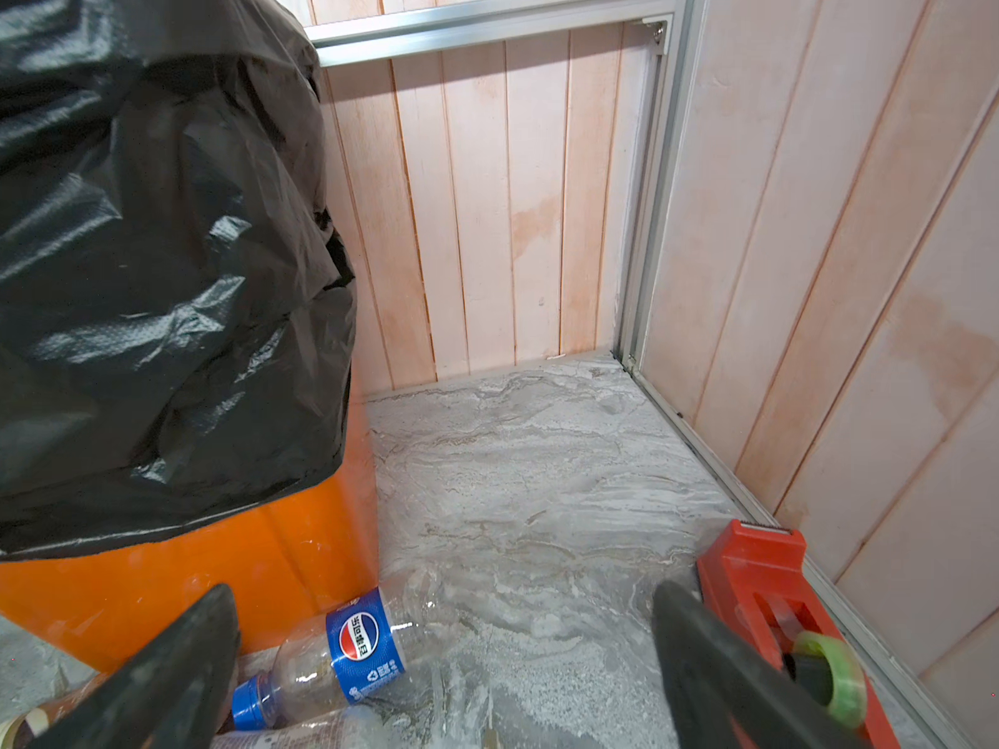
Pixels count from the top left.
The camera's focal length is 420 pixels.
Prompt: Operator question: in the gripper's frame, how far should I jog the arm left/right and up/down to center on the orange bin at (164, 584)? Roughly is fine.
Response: Left: 18cm, down: 15cm.

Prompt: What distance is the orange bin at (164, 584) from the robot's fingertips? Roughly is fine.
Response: 26cm.

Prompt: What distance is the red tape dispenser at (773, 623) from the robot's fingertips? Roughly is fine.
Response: 29cm.

